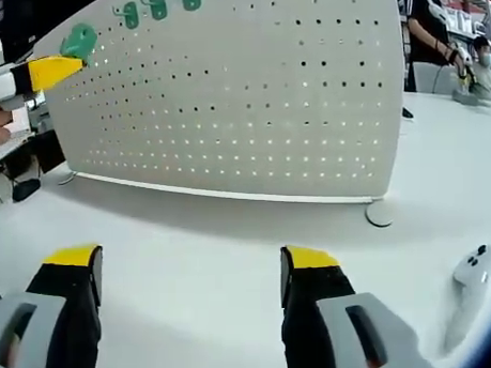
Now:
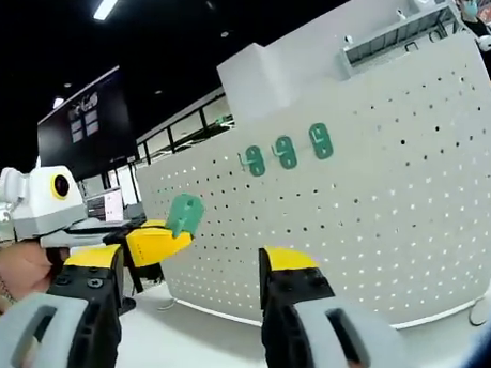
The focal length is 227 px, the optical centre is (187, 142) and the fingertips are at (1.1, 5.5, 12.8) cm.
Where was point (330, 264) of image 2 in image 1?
[217, 130]
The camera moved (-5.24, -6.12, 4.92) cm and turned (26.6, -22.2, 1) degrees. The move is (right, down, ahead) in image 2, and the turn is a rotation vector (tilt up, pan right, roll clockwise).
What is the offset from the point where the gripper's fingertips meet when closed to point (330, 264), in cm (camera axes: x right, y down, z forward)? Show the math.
In image 1: (217, 130)
Lens distortion: too large to triangulate
Depth by eye ≈ 23.3 cm
Right of the camera ≈ 19.7 cm
Down from the camera ≈ 16.8 cm
From the fingertips = (right, down, depth) − fingertips = (19.7, 16.8, 23.3) − (1.1, 5.5, 12.8) = (18.6, 11.3, 10.5) cm
Between the fingers? no
